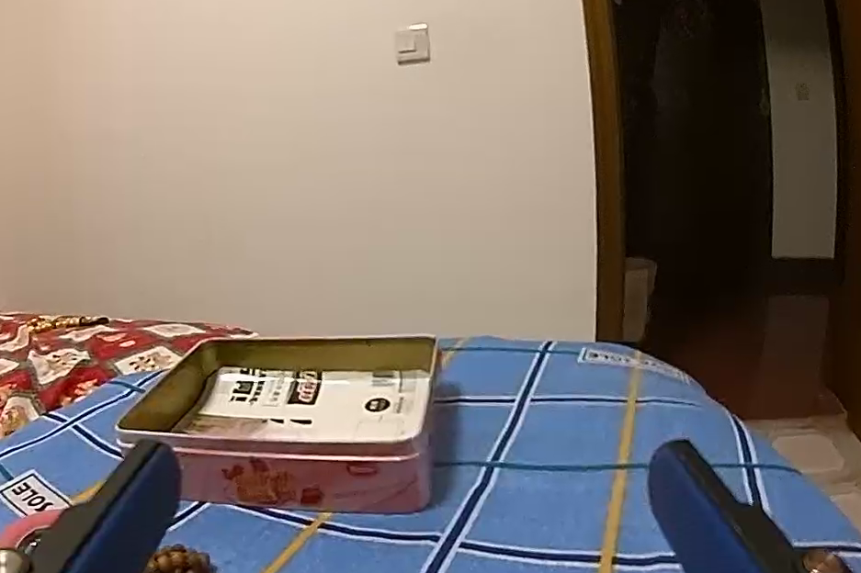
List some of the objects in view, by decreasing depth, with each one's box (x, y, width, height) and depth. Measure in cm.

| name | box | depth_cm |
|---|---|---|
| white light switch | [395, 24, 35, 40] | 134.7 |
| white paper card | [186, 367, 244, 76] | 42.3 |
| pink metal tin box | [117, 336, 320, 176] | 39.3 |

